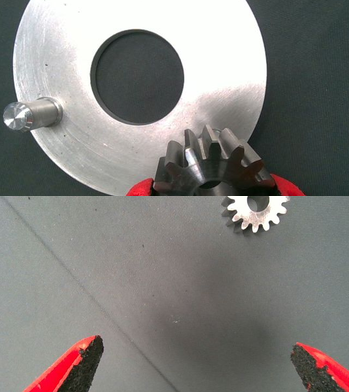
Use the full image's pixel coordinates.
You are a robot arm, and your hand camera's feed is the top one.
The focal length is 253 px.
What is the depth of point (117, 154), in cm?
14.4
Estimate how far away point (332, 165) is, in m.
0.15
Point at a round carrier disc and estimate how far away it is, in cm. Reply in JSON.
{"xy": [63, 51], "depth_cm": 13.6}
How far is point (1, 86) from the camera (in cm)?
14.5
